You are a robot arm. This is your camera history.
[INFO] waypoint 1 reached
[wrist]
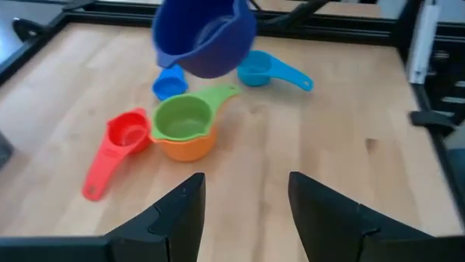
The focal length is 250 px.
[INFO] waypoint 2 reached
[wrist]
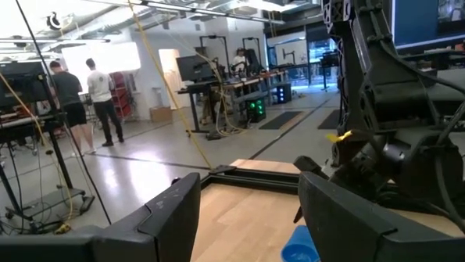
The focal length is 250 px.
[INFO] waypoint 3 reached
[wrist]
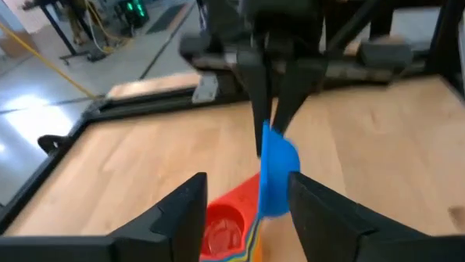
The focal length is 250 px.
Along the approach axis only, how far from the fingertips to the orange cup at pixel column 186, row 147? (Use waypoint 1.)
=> About 20.0 cm, forward only.
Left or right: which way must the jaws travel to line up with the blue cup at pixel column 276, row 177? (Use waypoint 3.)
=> Right, judging by the image.
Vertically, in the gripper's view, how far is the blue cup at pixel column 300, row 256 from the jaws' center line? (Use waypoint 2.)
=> Should be 23.8 cm down.
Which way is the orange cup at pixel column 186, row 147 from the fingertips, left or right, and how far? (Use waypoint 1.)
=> It comes to 6.0 cm left.
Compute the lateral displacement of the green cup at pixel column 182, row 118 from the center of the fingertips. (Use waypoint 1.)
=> 7.3 cm left or so.
